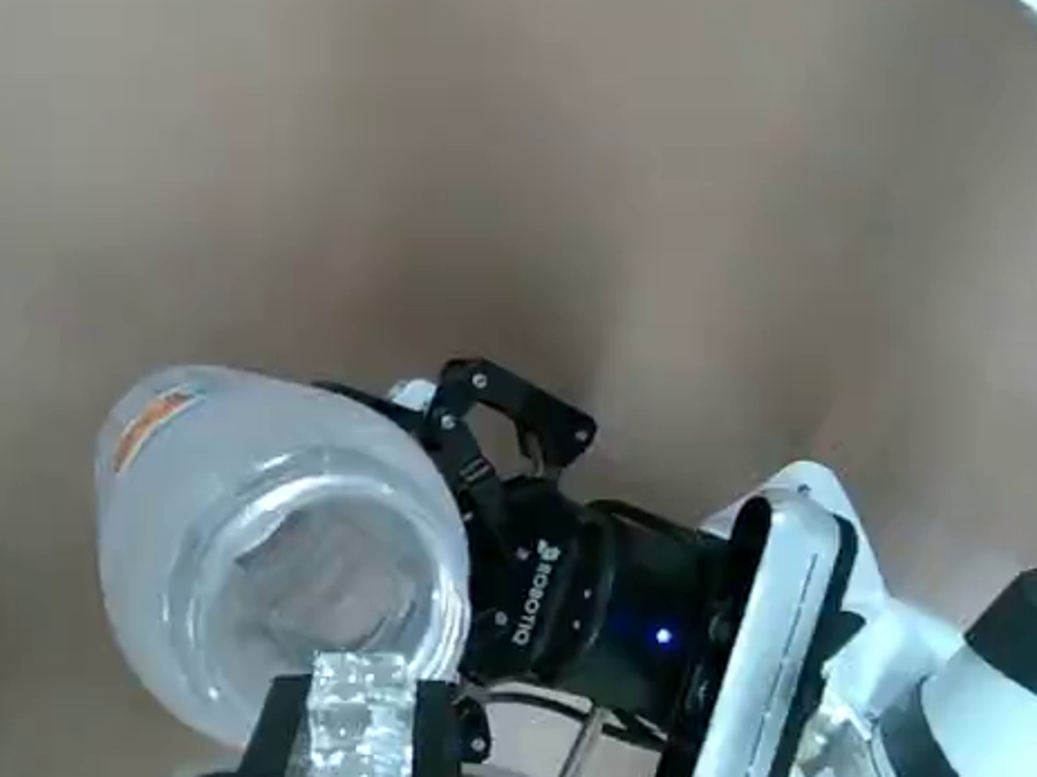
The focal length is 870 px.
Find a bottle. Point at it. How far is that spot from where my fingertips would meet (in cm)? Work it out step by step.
Where the fingertips would meet: pixel (367, 726), depth ≈ 15.6 cm
Bottle: pixel (281, 576), depth ≈ 18.5 cm
Forward = object depth - fingertip depth = 18.5 - 15.6 = 2.9 cm
Right of the fingertips ≈ -2.0 cm
Down from the fingertips ≈ -2.3 cm
Distance = sqrt(forward^2 + right^2 + down^2) = sqrt(2.9^2 + (-2.0)^2 + (-2.3)^2) = 4.2 cm
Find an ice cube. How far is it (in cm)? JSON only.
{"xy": [357, 704], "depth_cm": 14.9}
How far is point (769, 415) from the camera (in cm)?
50.7
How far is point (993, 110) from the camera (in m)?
0.540
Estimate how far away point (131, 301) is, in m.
0.378
